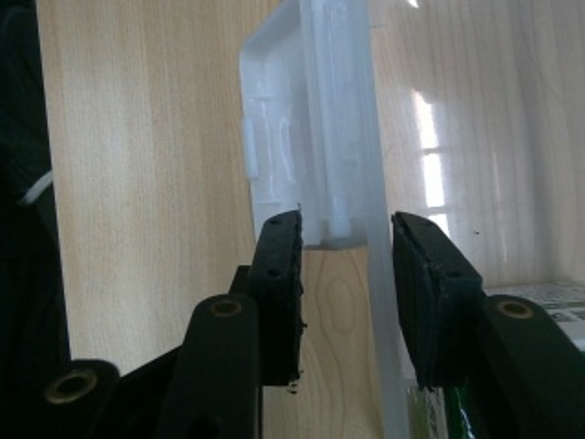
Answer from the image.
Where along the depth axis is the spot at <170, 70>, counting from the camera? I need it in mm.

Roughly 191 mm from the viewpoint.

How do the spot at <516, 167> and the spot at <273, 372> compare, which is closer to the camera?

The spot at <273, 372> is closer to the camera.

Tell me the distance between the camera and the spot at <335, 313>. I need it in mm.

Somewhere near 179 mm.

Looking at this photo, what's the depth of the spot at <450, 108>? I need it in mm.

Somewhere near 173 mm.

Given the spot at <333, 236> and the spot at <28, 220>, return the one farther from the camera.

The spot at <28, 220> is further away.

